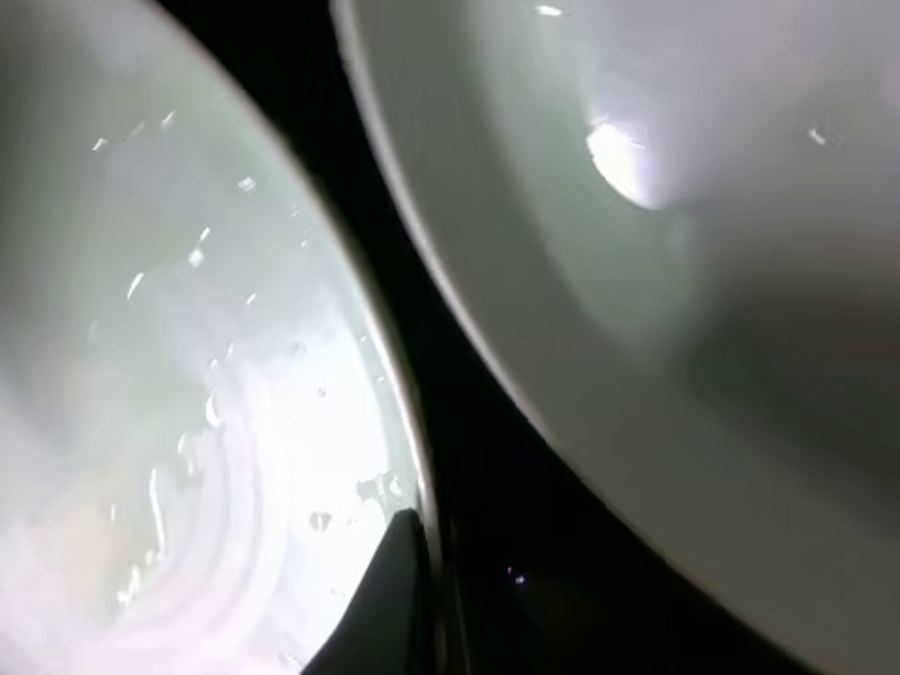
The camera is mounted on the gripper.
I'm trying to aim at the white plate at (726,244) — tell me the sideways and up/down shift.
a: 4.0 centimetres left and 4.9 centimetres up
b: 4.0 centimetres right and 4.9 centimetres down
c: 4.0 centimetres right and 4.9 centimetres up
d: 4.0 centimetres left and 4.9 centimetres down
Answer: c
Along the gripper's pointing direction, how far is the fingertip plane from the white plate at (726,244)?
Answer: 0.5 centimetres
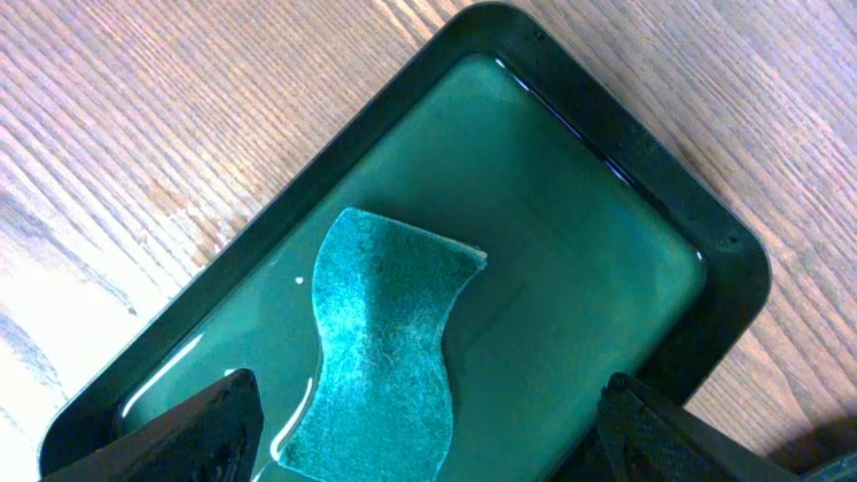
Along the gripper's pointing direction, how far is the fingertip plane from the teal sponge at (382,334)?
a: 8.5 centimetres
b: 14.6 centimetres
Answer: a
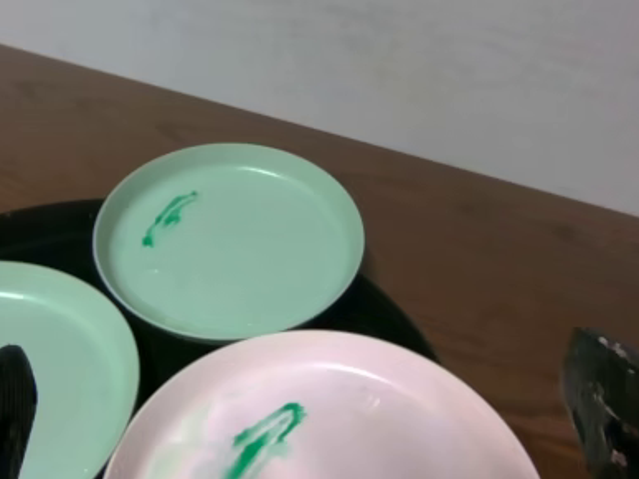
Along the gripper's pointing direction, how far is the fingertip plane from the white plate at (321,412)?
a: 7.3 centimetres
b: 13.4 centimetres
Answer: b
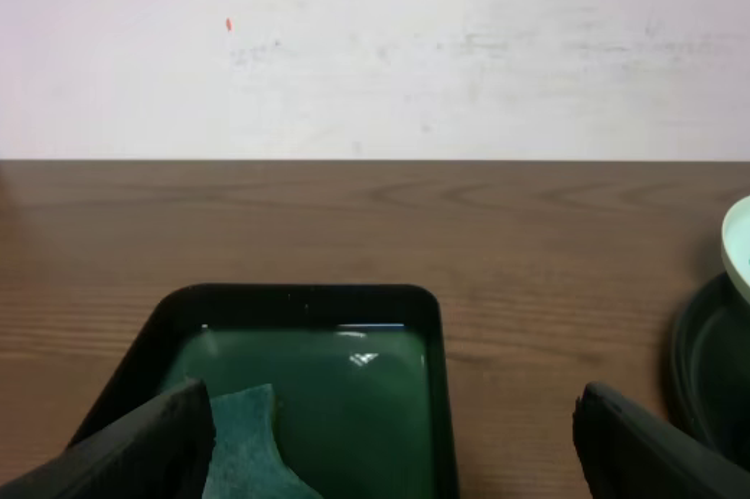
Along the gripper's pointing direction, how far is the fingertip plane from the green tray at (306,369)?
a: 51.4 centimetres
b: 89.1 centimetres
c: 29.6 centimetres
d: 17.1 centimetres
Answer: d
